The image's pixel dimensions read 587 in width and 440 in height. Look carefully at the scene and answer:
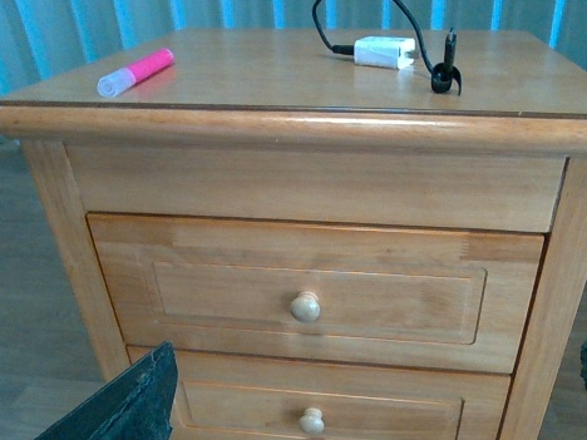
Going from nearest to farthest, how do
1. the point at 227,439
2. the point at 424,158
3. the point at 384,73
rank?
the point at 424,158 → the point at 384,73 → the point at 227,439

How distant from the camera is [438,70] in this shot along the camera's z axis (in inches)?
14.97

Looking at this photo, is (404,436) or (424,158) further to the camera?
(404,436)

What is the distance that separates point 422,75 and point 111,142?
0.261 m

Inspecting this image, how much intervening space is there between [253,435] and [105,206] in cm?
30.0

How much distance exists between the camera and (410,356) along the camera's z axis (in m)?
0.450

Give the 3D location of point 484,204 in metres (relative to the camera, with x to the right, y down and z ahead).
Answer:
(0.143, -0.011, 0.365)

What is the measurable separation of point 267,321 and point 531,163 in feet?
0.850

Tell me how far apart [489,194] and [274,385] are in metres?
0.284

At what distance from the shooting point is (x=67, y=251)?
1.476 ft

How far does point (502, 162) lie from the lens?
0.346 meters

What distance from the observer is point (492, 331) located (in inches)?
16.52

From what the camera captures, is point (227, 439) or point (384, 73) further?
point (227, 439)

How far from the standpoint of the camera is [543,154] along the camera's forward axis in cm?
33.5

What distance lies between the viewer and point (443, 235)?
383 millimetres

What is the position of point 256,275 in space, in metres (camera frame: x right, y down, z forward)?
(-0.031, 0.048, 0.431)

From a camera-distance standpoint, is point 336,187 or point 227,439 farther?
point 227,439

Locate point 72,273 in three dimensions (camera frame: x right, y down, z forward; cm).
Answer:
(-19.9, 4.9, 46.2)

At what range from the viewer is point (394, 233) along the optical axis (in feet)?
1.277

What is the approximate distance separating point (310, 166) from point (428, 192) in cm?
9.0

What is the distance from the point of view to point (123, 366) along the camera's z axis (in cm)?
51.3

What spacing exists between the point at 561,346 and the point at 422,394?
5.38 inches

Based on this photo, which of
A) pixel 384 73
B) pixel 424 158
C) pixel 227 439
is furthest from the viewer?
pixel 227 439
